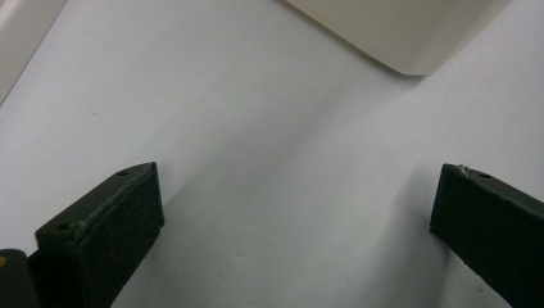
Please identify which of pixel (126,173) and the bin at (397,32) is nearest the camera. Tell me briefly.
Pixel (126,173) sits closer.
Please identify which of pixel (431,266) and pixel (187,114) is nearest the camera. Tell me briefly.
Pixel (431,266) sits closer.
What's the depth of pixel (118,123) in this frame (m)? Tell me briefly.
0.115 m from the camera.
How far would I have to move to get from pixel (137,143) to the bin at (397,32) in a straight line (m)? Tell me briefly.
Roughly 0.109 m in a straight line.
